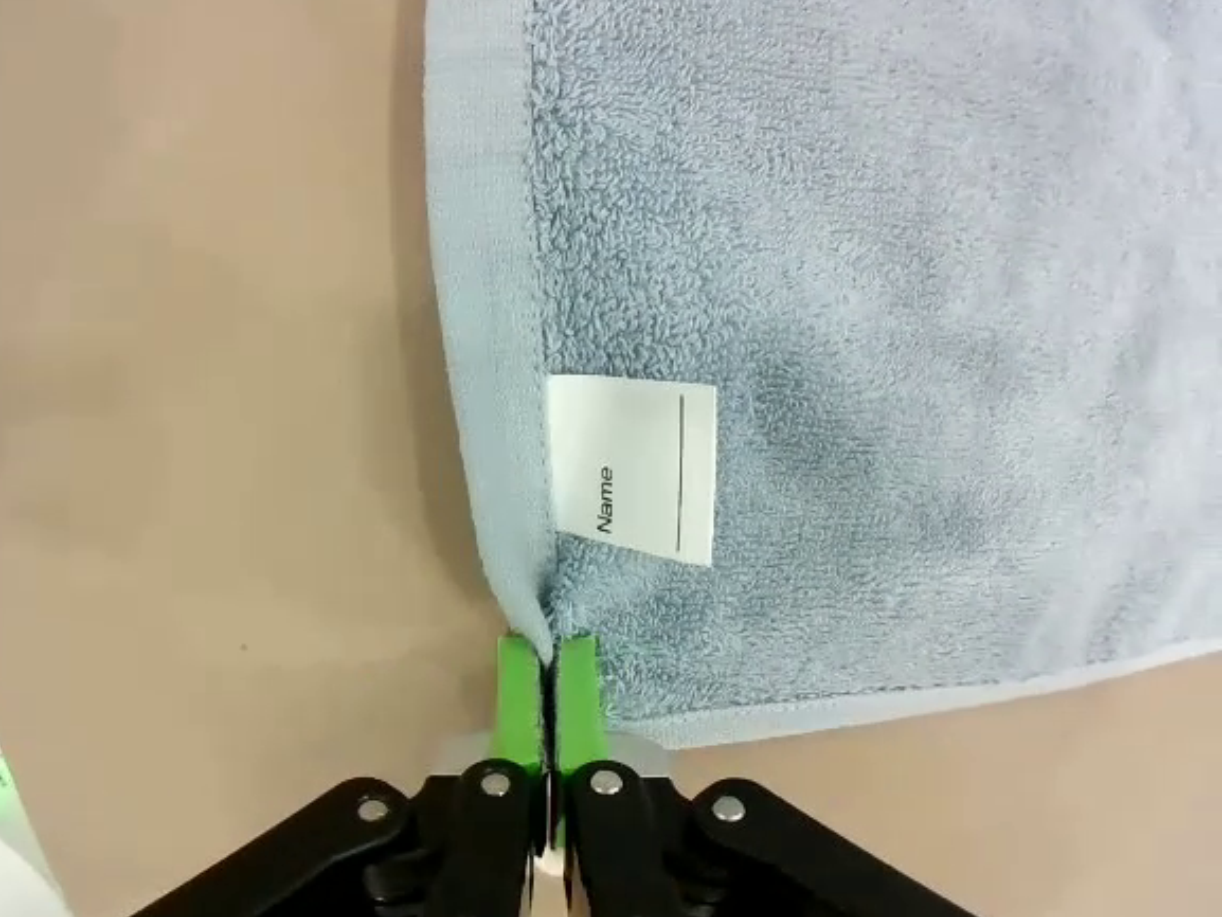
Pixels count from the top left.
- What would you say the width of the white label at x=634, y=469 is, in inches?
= 1.2
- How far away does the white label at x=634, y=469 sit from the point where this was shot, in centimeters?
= 14.2
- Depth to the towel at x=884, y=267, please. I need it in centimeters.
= 13.6
